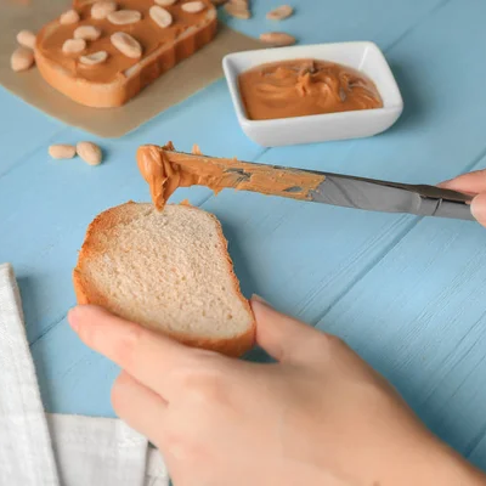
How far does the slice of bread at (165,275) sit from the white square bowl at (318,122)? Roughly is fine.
about 127 millimetres

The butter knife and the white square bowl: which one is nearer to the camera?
the butter knife

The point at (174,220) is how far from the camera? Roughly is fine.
about 518 millimetres

